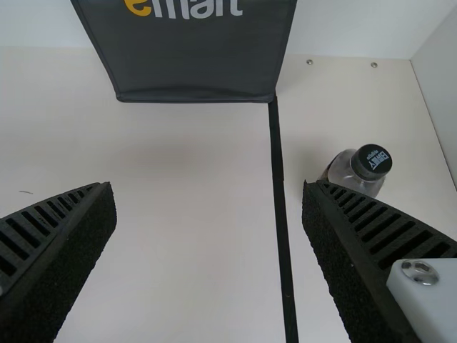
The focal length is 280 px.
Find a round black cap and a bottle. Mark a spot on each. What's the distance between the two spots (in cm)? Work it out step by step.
Round black cap: pixel (372, 161), depth ≈ 30.7 cm
Bottle: pixel (359, 171), depth ≈ 31.0 cm
Gap across the image ≈ 1.7 cm
Depth gap = 31.0 − 30.7 = 0.3 cm
Distance = √(gap across the image² + depth gap²) = √(1.7² + 0.3²) = 1.7 cm
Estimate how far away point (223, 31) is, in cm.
38.5
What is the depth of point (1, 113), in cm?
50.5
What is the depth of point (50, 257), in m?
0.07
